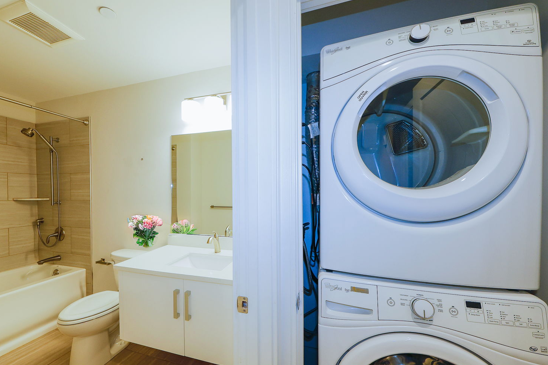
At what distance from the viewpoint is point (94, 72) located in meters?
1.95

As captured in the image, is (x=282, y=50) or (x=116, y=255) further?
(x=116, y=255)

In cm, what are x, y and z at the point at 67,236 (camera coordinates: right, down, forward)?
(-219, 57, 230)

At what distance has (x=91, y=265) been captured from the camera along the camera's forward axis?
2.20 metres

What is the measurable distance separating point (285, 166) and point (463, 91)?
644mm

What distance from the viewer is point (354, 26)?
4.32ft

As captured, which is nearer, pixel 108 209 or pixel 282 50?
pixel 282 50

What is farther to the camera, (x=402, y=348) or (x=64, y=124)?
(x=64, y=124)

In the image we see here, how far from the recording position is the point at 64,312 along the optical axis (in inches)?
55.3

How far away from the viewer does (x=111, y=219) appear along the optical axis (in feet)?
7.09

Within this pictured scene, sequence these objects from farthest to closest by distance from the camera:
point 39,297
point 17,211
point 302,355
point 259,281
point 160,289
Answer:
point 17,211, point 39,297, point 160,289, point 302,355, point 259,281

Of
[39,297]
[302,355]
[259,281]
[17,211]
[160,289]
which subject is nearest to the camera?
[259,281]

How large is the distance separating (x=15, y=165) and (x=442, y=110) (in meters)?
3.56

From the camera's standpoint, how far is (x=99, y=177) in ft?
7.31

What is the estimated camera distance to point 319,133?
104cm

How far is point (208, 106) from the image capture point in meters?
1.91

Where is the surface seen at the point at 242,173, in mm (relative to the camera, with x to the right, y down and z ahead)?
(-101, -22, 708)

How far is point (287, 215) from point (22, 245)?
315cm

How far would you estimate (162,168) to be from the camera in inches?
80.3

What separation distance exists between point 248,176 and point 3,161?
3.04m

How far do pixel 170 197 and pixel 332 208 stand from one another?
5.15ft

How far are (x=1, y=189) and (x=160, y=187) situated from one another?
5.63 feet

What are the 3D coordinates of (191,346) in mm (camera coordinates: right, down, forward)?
(-473, 920, 1267)
